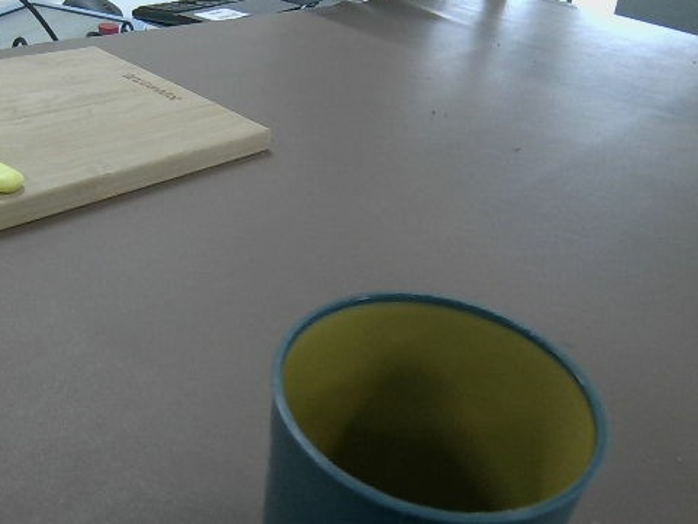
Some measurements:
the surface at x=32, y=421 depth estimate: 25.8 centimetres
distance camera to the surface at x=299, y=388: 18.3 centimetres
depth reading for the surface at x=228, y=455: 25.9 centimetres
